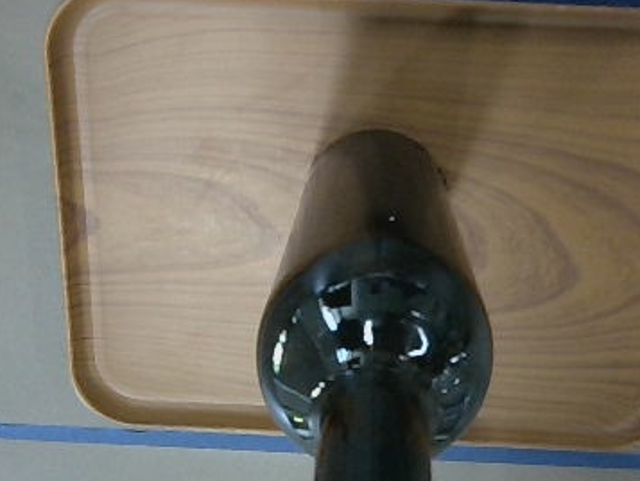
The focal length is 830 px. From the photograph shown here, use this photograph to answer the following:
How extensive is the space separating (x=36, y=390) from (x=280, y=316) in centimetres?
25.6

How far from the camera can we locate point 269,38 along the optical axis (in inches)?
14.60

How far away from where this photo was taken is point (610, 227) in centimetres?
39.5

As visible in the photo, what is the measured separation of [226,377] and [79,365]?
0.246 feet

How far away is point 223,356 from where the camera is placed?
43.5 cm

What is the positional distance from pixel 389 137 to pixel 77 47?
5.73 inches

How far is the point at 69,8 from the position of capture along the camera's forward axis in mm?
366

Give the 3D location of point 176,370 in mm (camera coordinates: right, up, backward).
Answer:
(-74, -67, -440)

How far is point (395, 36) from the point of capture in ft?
1.204

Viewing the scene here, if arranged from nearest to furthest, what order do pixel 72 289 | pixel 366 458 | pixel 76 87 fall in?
1. pixel 366 458
2. pixel 76 87
3. pixel 72 289

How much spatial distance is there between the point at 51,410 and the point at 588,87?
32.1cm

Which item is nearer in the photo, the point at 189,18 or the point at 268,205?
the point at 189,18

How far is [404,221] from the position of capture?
26.7 centimetres

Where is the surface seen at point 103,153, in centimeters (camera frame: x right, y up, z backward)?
(-10.2, 4.1, -39.5)

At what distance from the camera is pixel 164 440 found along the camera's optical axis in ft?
1.505

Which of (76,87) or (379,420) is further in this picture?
(76,87)

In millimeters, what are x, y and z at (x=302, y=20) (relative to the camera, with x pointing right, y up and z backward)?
(-8, 98, -367)

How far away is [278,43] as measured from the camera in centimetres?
37.2

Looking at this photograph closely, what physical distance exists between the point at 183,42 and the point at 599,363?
26.0 centimetres

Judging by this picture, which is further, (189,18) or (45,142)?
(45,142)

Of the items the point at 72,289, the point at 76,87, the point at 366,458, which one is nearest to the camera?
the point at 366,458

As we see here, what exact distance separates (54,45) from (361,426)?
0.822 feet

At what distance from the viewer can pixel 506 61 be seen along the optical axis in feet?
1.207
